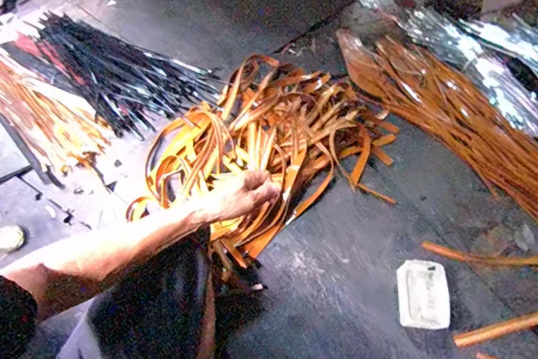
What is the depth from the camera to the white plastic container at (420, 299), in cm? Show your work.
Edge pixels: (422, 260), (422, 329)
Physical size across the view ≈ 11.5 cm
Size in the image = 329 - 260 = 69 px
Focal length ≈ 350 px
Depth = focal length × physical size / size in the image = 350 × 11.5 / 69 = 58.3 cm
